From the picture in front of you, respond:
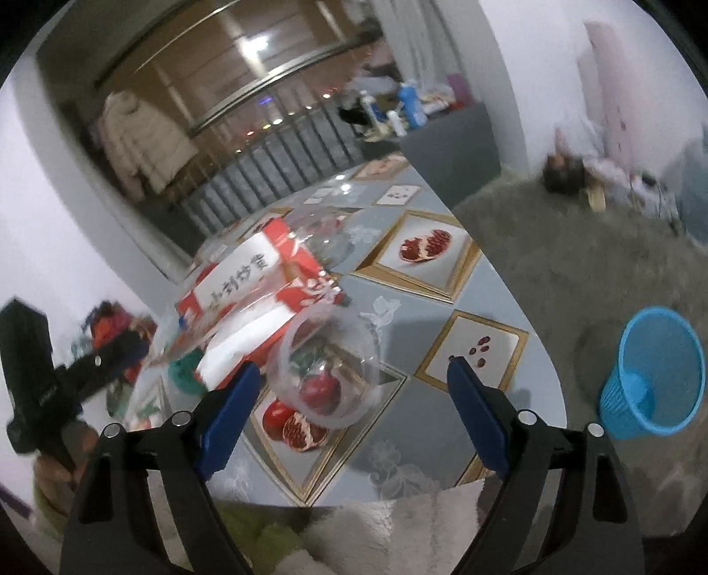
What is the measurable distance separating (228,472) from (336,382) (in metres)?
0.140

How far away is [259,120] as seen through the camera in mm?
1919

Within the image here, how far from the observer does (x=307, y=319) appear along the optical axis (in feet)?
0.596

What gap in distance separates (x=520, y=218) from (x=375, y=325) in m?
0.984

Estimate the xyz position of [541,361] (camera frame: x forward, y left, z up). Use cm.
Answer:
(15.1, -13.2, -4.8)

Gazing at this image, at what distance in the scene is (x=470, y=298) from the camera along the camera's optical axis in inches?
8.59

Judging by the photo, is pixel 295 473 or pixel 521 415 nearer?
pixel 521 415

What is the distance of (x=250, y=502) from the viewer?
0.554 feet

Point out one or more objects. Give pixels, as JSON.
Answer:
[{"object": "blue basket", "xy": [655, 376]}, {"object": "clear plastic cup", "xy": [330, 367]}]

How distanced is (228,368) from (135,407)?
1.107 feet

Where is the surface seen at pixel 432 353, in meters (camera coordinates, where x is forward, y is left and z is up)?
(0.198, -0.063, -0.047)

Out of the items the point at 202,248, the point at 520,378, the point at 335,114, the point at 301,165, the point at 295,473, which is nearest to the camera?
the point at 520,378

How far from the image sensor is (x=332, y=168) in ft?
7.574

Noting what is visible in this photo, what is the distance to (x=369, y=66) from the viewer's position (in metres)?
1.248

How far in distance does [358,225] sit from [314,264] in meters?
0.126

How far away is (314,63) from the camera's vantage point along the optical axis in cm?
165.1

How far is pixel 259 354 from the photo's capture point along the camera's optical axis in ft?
0.628

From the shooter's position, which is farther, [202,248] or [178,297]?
[202,248]
